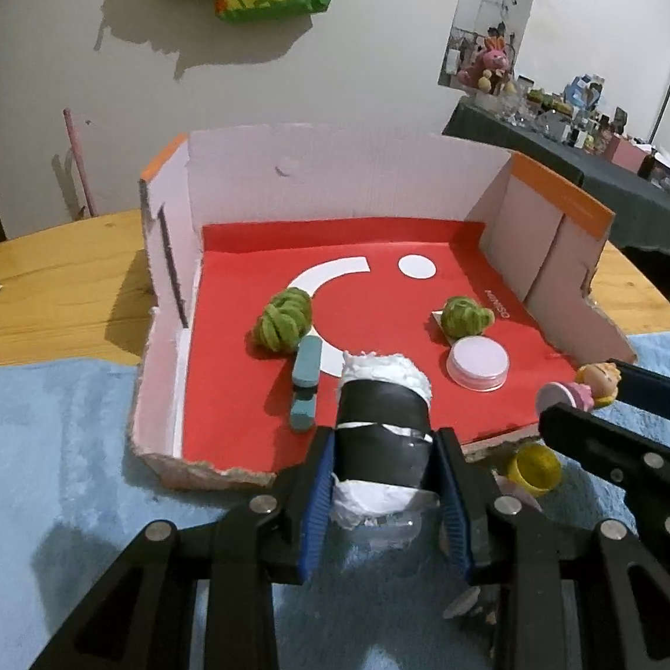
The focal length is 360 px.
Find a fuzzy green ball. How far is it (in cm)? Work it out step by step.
Position in the image: (284, 322)
Endpoints: (264, 307), (306, 332)
Apparent size = √((306 − 264)² + (332 − 307)²) = 49 px
Actual size ≈ 2.9 cm
Distance from the camera = focal length × actual size ÷ apparent size = 360 × 2.9 ÷ 49 = 21.3 cm
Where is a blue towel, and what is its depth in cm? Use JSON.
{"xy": [379, 629], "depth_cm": 12.1}
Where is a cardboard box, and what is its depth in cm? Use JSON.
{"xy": [545, 231], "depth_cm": 26.4}
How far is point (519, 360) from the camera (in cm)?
23.9
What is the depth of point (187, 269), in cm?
22.3
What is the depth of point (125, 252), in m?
0.27
